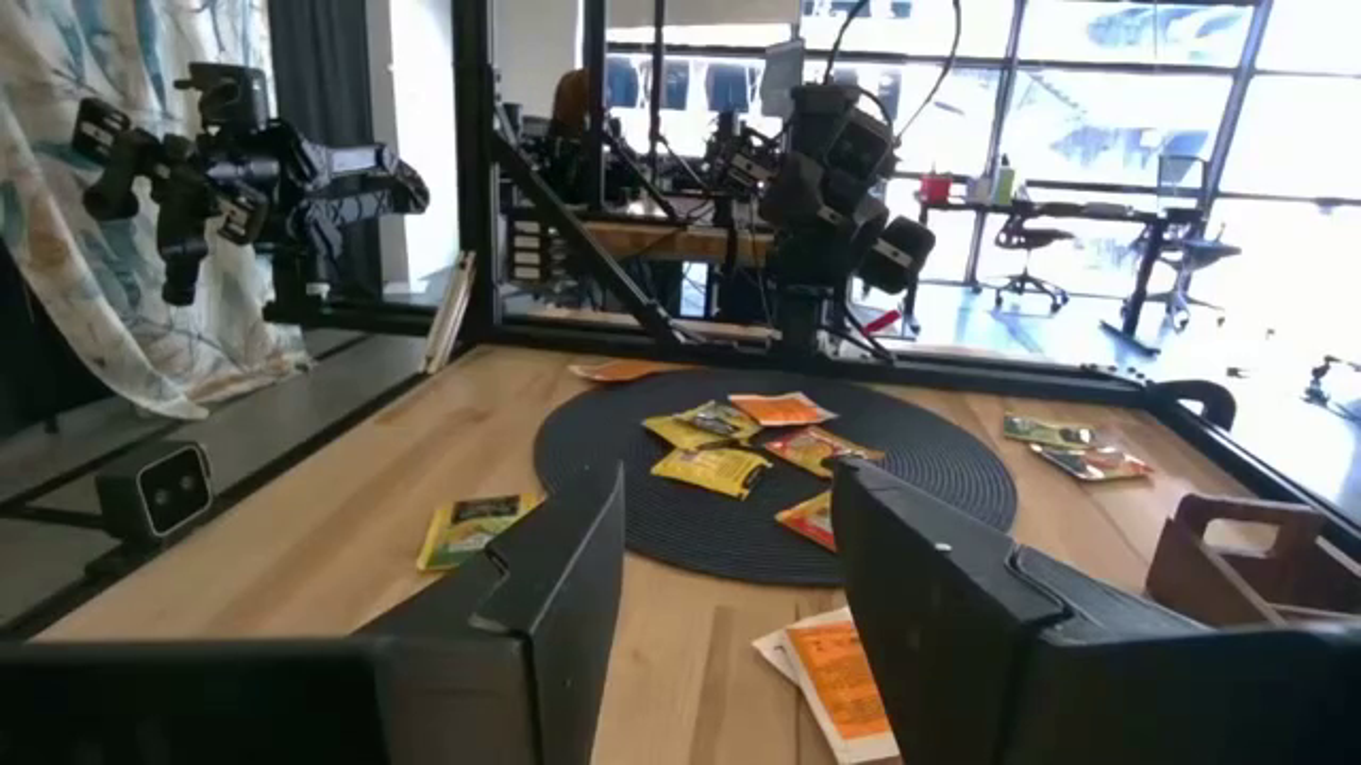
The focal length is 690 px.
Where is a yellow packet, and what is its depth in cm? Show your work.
Position in the image: (715, 468)
Endpoints: (669, 454), (755, 478)
Span in pixels = √((755 - 669)² + (478 - 454)²) = 89 px
Actual span ≈ 7.0 cm
Distance from the camera = focal length × actual span / span in pixels = 690 × 7.0 / 89 = 54.3 cm
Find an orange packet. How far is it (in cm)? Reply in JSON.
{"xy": [777, 411], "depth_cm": 63.4}
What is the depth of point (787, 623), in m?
0.37
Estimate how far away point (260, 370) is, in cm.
300.9
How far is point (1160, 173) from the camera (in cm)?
435.8
